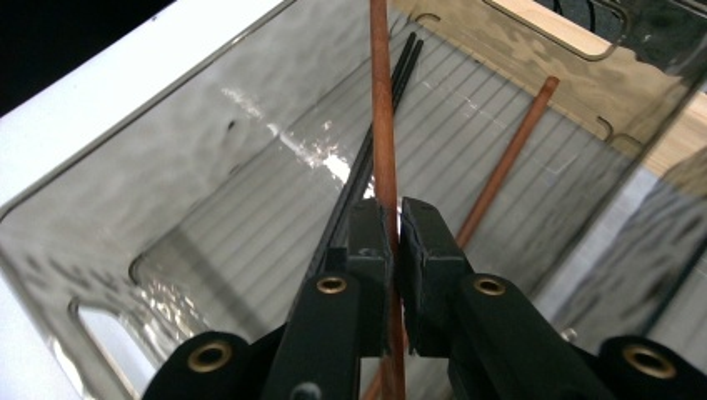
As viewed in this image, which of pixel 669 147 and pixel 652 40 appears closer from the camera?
pixel 652 40

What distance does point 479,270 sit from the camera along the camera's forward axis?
187 mm

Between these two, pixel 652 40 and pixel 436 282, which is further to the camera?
pixel 652 40

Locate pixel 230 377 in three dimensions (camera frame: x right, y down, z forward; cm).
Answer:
(-1.8, 2.6, 5.2)

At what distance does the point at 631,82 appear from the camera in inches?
7.41

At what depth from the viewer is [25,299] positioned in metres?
0.117

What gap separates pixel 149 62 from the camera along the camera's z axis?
254mm

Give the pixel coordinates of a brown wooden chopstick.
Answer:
(382, 100)

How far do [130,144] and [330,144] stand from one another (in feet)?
0.344

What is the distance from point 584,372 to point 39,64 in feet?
1.157

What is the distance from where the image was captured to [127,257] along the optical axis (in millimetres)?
191

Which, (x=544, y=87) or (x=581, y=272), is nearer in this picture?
(x=581, y=272)

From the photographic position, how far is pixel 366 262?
0.074 meters

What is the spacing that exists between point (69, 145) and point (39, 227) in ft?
0.385

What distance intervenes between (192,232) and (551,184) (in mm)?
203

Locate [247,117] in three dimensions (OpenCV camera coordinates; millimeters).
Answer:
(-56, -44, 193)

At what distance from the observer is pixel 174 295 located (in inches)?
7.51

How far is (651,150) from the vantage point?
20.3 cm
